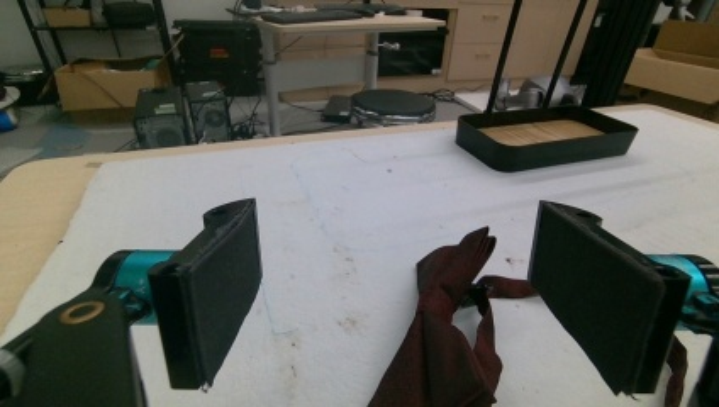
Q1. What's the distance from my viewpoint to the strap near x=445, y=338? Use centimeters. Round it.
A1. Around 17 centimeters

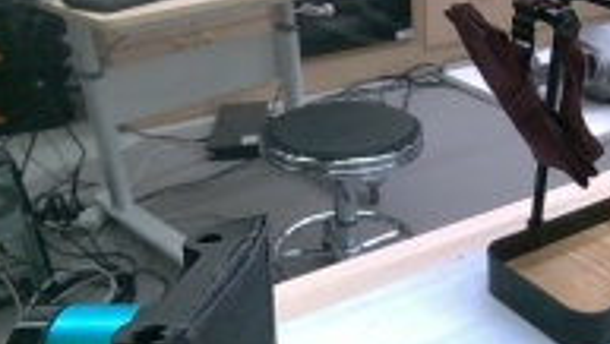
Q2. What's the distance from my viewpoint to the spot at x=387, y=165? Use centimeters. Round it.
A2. Around 125 centimeters

